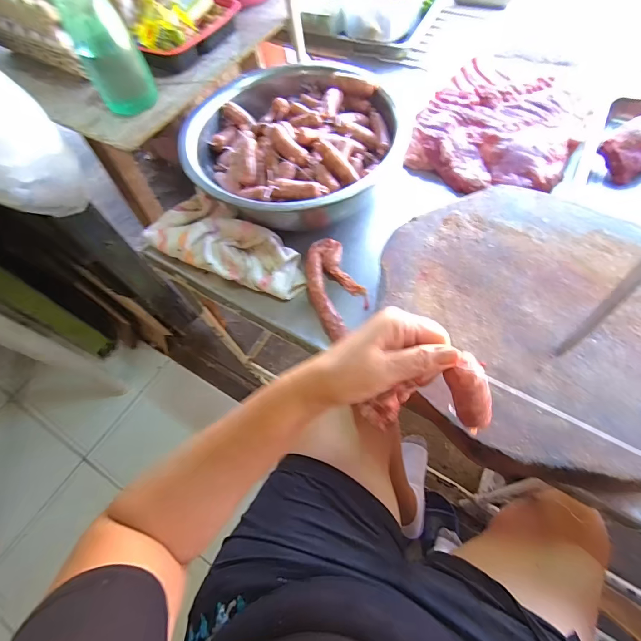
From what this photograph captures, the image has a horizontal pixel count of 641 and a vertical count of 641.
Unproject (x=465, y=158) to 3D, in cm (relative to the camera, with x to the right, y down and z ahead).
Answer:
(27.8, -31.0, 68.0)

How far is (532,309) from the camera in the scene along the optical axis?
0.439 m

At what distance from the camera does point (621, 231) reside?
0.466 metres

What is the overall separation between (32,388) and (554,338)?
159.2cm

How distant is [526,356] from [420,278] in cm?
16.0

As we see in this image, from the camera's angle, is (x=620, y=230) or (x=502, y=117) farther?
(x=502, y=117)

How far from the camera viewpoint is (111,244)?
3.438 ft

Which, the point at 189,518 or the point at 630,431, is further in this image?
the point at 630,431

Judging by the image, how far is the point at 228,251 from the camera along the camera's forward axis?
2.016 ft

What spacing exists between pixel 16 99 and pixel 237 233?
0.362 metres

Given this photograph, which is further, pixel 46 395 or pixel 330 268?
pixel 46 395

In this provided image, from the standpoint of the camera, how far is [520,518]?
0.543 meters

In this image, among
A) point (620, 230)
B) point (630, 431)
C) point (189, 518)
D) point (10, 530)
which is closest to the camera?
point (189, 518)

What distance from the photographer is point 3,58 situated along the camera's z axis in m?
0.786

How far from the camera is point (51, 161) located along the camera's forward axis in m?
0.657

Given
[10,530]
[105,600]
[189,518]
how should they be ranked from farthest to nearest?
1. [10,530]
2. [189,518]
3. [105,600]

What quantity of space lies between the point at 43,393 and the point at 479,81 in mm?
1606

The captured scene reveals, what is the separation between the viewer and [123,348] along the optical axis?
136.0cm

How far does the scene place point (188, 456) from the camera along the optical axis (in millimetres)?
320

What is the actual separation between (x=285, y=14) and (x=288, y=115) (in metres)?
0.264

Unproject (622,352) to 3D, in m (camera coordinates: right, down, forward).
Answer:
(0.349, 0.037, 0.395)

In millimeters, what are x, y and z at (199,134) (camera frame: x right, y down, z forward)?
(-209, -326, 660)

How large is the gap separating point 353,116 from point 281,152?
0.159 metres
